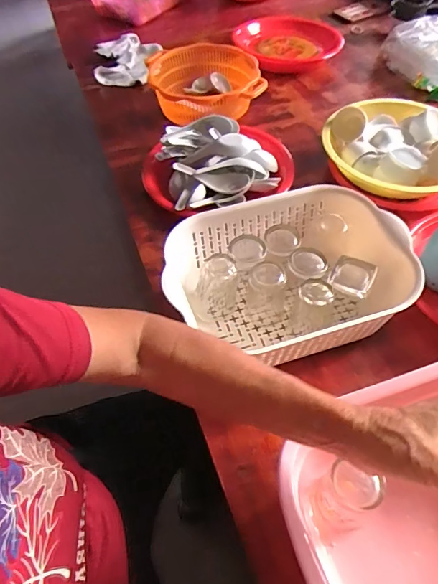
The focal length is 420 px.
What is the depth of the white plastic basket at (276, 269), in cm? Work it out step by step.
Edge pixels: (170, 303), (409, 230)
True size ≈ 33.0 cm
Apparent size = √((409 - 170)² + (303 - 230)²) = 250 px
Depth = focal length · true size / apparent size = 420 · 33.0 / 250 = 55.4 cm
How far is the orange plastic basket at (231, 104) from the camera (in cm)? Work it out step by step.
Edge pixels: (148, 82), (267, 82)
True size ≈ 25.5 cm
Apparent size = 267 - 148 = 119 px
Depth = focal length · true size / apparent size = 420 · 25.5 / 119 = 90.0 cm
